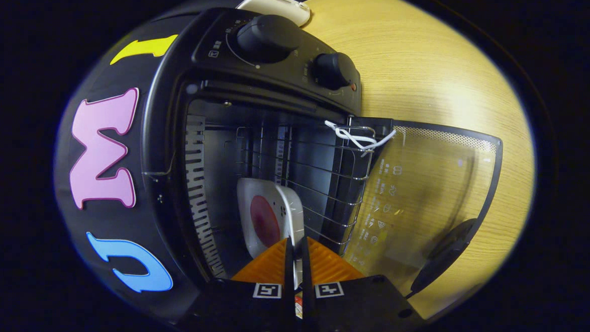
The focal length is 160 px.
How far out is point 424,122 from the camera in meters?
0.121

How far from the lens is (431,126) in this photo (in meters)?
0.116

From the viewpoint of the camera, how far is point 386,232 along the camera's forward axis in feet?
0.519

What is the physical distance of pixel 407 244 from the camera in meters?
0.139

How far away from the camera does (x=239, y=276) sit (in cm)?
7.4

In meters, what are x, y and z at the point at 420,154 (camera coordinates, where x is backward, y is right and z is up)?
(-0.129, 0.125, 0.016)

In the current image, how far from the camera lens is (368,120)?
15.4 cm

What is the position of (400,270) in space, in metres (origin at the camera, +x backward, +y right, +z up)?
(-0.139, 0.141, -0.157)

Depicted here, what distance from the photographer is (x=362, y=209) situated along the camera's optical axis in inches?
7.06

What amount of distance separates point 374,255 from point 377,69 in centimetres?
26.4

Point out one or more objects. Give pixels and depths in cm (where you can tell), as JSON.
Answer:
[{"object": "wire rack", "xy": [318, 173]}, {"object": "food", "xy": [269, 216]}, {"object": "toaster oven door", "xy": [424, 198], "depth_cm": 12.8}, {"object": "white tie", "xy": [357, 138]}, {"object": "light wooden table", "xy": [449, 77]}]

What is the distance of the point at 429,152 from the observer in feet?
0.401

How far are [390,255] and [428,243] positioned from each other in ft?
0.177

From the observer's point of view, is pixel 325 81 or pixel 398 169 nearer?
pixel 325 81

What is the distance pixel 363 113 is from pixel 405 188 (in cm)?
10.5

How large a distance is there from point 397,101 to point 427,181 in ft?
0.326

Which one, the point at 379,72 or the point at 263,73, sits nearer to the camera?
the point at 263,73

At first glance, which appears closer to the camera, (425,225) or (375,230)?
(425,225)
